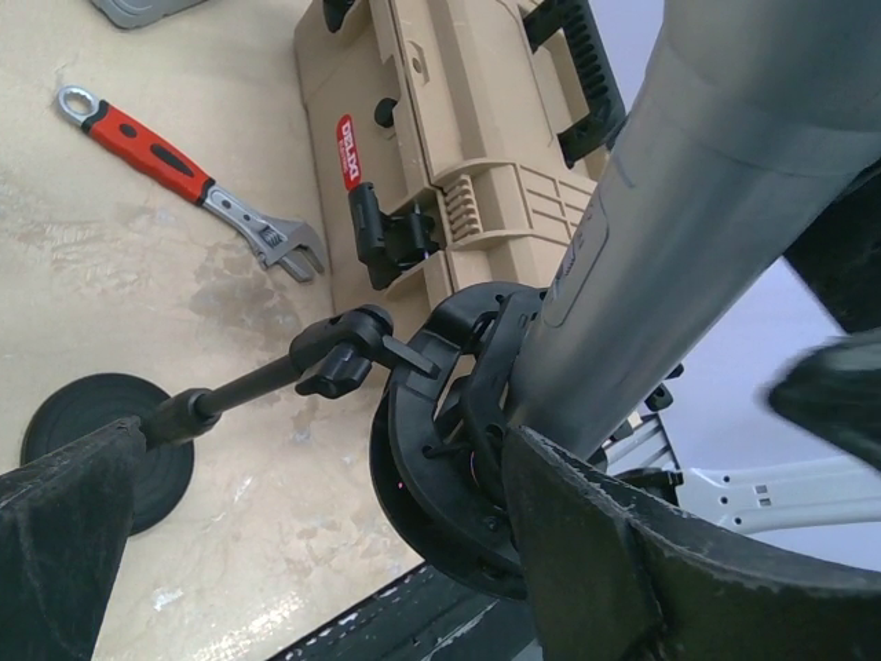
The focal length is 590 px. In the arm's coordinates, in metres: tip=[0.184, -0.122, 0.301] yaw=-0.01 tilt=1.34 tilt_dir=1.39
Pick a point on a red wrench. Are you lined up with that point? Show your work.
Red wrench: pixel (175, 163)
Where the gripper would land if lowered vertically: (66, 542)
Error right in the picture ≈ 0.022 m
Error up in the picture ≈ 0.297 m
Picture right, in the arm's axes = (cos(yaw), sin(yaw)) = (cos(-0.01), sin(-0.01)) = (1.000, -0.010)
Picture up, in the arm's axes = (-sin(yaw), cos(yaw)) = (0.010, 1.000)
Move = error right × picture right + error up × picture up = 0.022 × (1.000, -0.010) + 0.297 × (0.010, 1.000) = (0.025, 0.297) m
New position = tip + move = (0.184, -0.122) + (0.025, 0.297) = (0.209, 0.175) m
Distance to move = √(0.025² + 0.297²) = 0.298 m
Lined up (within 0.02 m)? 0.298 ≥ 0.02, so no
